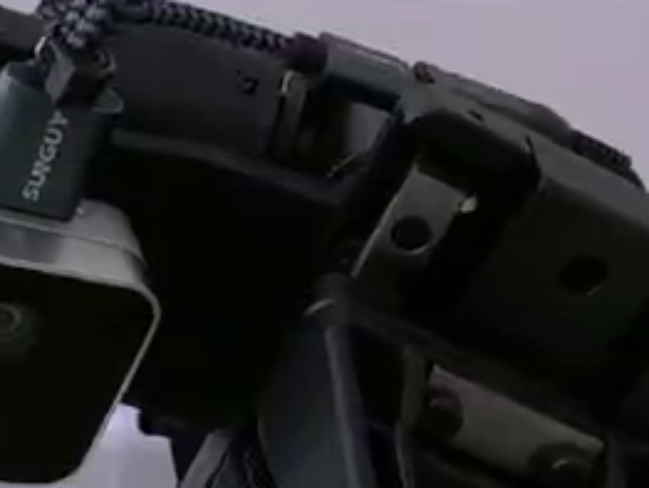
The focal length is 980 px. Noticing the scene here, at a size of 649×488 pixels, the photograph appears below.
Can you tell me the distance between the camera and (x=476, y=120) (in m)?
0.142

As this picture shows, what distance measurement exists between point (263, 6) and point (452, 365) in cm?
62.3

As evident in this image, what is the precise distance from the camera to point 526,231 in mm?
138

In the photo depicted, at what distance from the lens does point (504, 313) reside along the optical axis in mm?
144

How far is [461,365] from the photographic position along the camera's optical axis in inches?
5.37

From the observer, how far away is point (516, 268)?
141 millimetres

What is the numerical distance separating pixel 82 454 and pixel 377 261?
5.5cm

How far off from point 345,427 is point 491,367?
0.028 meters

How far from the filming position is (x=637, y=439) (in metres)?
0.144

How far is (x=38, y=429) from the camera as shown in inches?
5.69

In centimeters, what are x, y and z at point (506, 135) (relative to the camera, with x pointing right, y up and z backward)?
(2.6, 1.6, -14.0)

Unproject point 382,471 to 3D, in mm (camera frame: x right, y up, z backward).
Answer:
(7, -29, -122)

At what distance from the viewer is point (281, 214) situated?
0.153 meters

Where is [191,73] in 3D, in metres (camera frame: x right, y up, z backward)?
(-0.022, 0.029, -0.164)

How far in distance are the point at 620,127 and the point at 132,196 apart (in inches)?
27.02

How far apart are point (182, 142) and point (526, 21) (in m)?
0.628

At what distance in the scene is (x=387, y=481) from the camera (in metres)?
0.121
